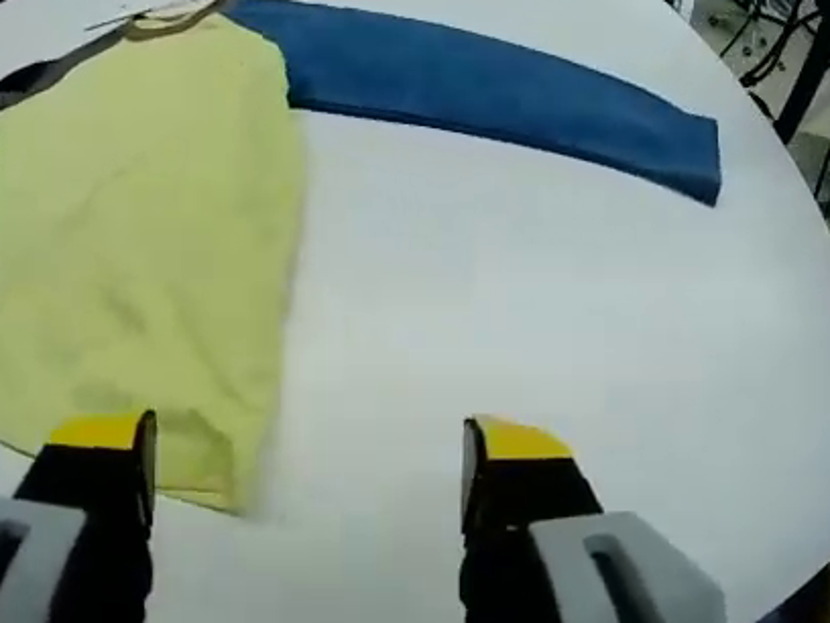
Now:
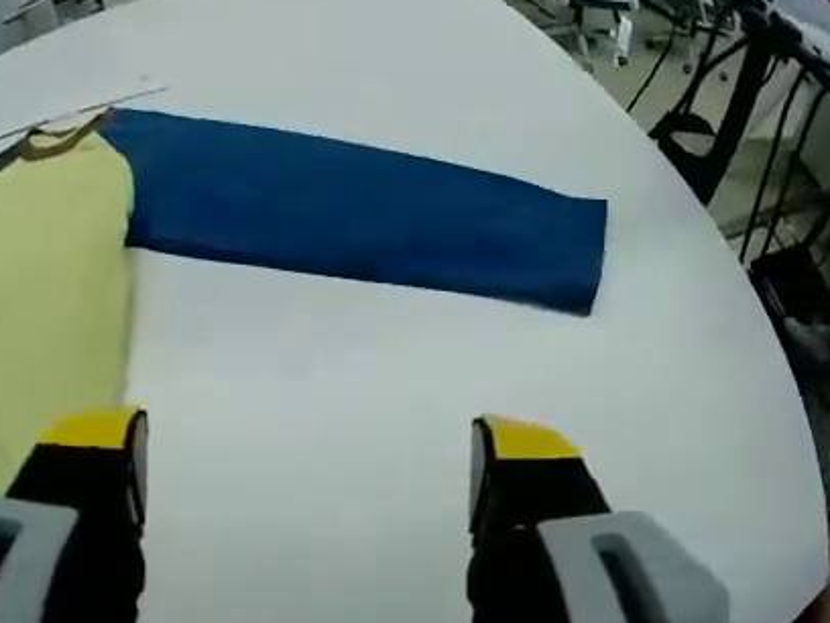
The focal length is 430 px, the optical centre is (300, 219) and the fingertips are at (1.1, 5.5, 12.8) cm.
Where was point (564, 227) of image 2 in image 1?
[685, 134]
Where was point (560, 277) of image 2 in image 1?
[691, 171]
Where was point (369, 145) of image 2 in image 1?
[510, 43]
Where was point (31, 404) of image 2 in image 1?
[159, 279]
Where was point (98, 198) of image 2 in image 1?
[240, 66]
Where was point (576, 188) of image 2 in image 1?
[688, 107]
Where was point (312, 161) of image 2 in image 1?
[463, 49]
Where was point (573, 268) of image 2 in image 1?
[699, 166]
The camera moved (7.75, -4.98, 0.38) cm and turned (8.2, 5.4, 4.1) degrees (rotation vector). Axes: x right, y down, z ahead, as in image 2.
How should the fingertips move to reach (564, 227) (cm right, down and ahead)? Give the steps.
Match in image 1: (685, 134)
Lens distortion: too large to triangulate
Depth ≈ 22.2 cm
Right of the camera ≈ 15.8 cm
Down from the camera ≈ 0.4 cm
From the fingertips = (right, down, depth) - fingertips = (15.8, 0.4, 22.2) - (1.1, 5.5, 12.8) = (14.7, -5.1, 9.4) cm
Would the fingertips close on that exact spot? no
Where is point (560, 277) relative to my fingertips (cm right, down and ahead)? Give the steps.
Match in image 1: (691, 171)
Lens distortion: too large to triangulate
Depth ≈ 19.8 cm
Right of the camera ≈ 13.9 cm
Down from the camera ≈ 3.1 cm
From the fingertips = (right, down, depth) - fingertips = (13.9, 3.1, 19.8) - (1.1, 5.5, 12.8) = (12.8, -2.4, 7.0) cm
Would the fingertips close on that exact spot? no
